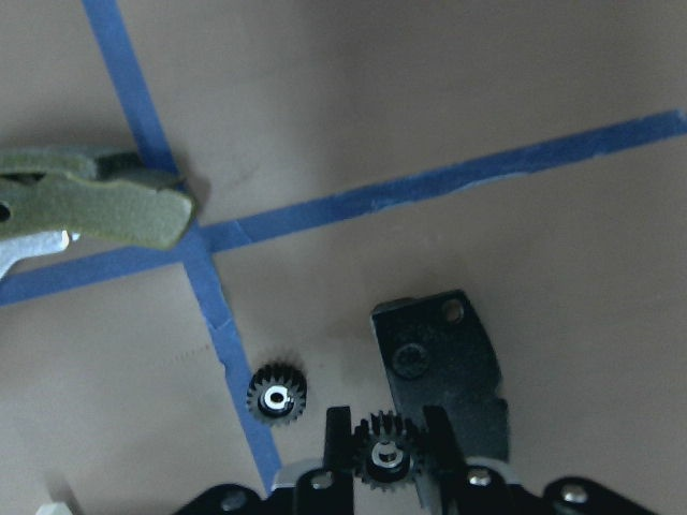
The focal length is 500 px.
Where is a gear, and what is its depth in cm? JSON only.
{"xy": [277, 388], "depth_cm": 18.1}
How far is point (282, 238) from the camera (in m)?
0.175
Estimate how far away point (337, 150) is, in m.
0.168
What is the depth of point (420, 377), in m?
0.180
